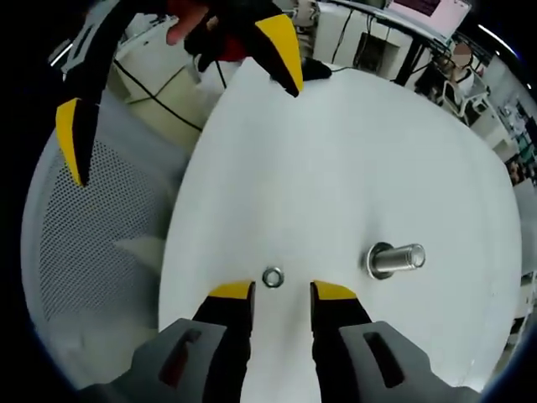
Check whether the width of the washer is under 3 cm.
Yes

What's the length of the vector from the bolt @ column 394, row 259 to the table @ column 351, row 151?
13.5 cm

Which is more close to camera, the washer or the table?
The washer

